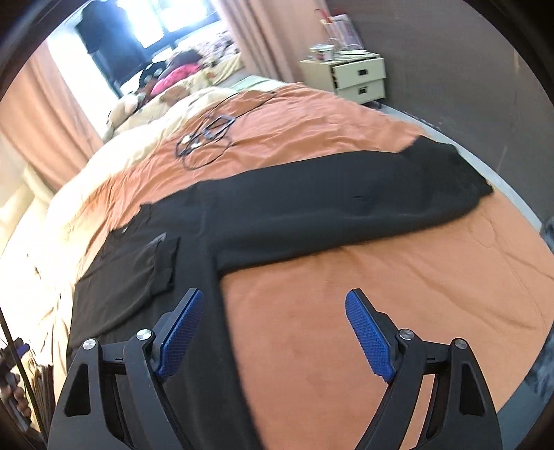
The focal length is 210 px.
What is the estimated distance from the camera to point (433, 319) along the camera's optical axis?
18.9 centimetres

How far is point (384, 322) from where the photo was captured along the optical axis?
0.081m

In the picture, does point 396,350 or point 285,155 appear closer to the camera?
point 396,350

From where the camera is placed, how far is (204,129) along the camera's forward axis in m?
0.705

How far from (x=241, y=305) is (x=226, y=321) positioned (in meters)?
0.031

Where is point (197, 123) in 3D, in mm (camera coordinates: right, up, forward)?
(-305, 451, 761)

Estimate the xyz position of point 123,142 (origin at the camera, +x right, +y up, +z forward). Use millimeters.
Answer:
(-839, 522, 927)

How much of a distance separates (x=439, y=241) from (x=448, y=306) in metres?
0.094

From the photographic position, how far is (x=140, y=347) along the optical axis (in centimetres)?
6.4

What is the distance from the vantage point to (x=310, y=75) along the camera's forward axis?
107.8cm

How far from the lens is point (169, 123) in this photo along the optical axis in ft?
2.794

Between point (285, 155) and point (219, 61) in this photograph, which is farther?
point (219, 61)

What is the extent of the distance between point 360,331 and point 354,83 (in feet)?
4.346

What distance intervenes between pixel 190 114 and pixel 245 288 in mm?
866

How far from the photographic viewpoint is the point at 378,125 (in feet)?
1.412

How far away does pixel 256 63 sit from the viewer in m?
1.077

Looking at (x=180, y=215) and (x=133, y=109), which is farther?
(x=133, y=109)

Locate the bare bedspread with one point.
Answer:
[346, 329]
